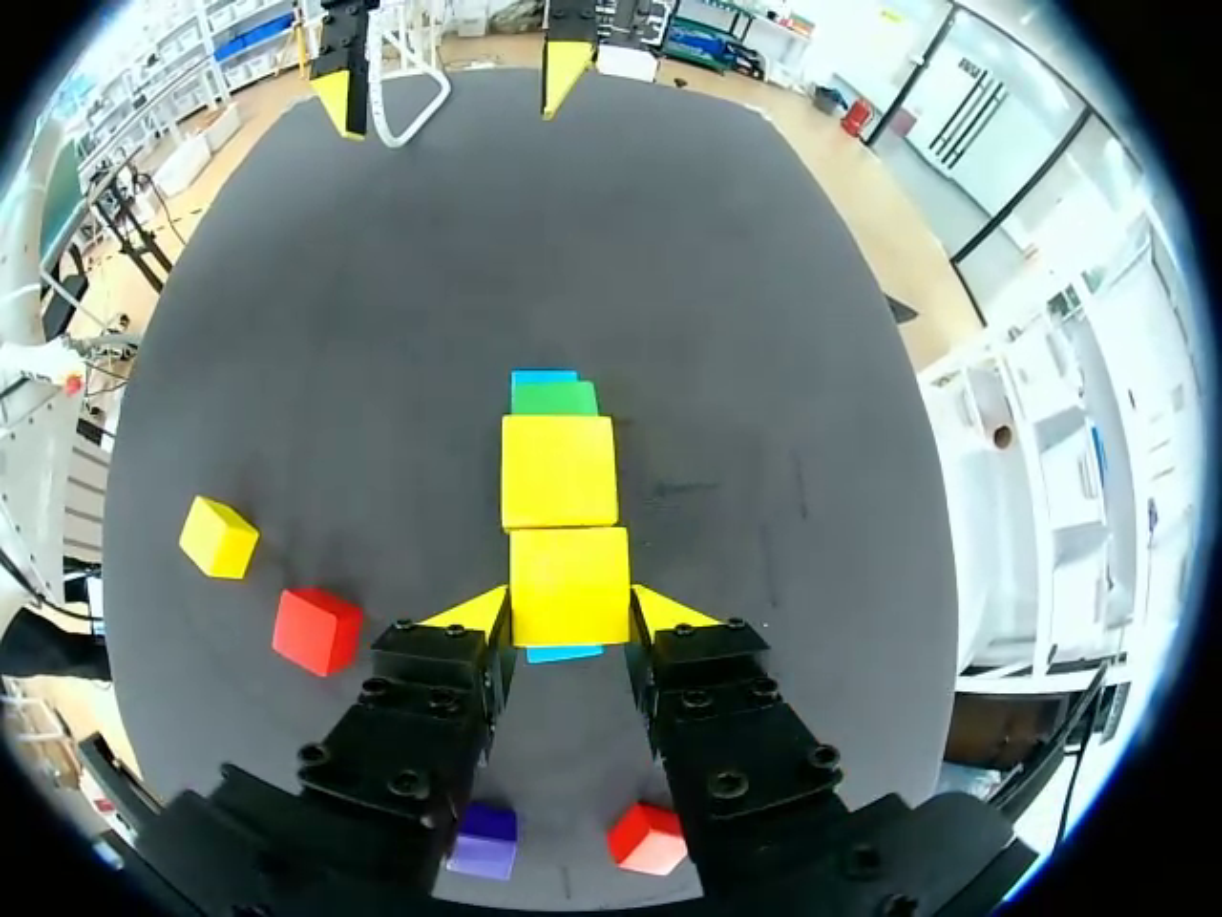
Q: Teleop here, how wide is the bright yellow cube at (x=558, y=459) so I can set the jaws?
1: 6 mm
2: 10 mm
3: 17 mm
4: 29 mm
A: 4
